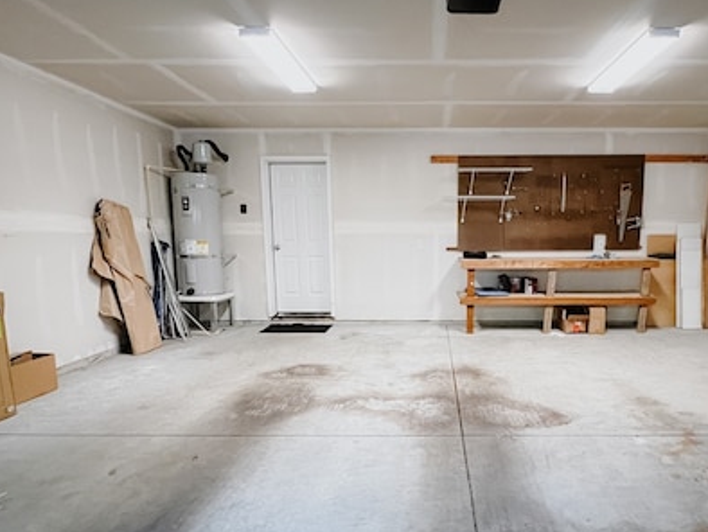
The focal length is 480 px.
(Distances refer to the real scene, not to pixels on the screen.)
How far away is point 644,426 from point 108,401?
3.65 metres

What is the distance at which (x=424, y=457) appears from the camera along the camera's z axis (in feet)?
8.15

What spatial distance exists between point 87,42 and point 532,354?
4.38 metres

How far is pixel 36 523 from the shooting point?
2064 millimetres

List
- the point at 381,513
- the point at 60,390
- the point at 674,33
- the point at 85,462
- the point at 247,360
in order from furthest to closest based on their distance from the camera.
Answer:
the point at 247,360 > the point at 60,390 > the point at 674,33 > the point at 85,462 > the point at 381,513

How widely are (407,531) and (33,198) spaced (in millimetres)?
3915

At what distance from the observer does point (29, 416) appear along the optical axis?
336 cm

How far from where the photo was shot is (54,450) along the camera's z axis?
2.79 metres

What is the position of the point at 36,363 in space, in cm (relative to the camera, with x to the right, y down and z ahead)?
(-231, 75, 373)

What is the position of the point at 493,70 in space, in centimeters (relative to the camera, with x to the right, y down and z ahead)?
(113, -153, 393)

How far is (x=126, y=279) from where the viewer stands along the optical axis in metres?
5.04

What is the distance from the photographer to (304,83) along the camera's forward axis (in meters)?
4.37

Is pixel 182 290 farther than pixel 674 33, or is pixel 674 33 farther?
pixel 182 290

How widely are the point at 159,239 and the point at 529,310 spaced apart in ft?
15.4

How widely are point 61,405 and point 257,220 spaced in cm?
351

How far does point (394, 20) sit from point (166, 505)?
2.92 m

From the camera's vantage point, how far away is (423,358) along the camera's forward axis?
4.54 metres

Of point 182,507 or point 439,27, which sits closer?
point 182,507

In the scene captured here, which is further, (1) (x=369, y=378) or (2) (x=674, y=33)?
(1) (x=369, y=378)

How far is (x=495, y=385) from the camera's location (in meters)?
3.66

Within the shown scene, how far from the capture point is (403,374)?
403 centimetres

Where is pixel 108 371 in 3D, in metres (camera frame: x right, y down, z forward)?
(-2.15, 0.96, 4.44)

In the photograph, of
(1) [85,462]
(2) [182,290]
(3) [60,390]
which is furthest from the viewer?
(2) [182,290]
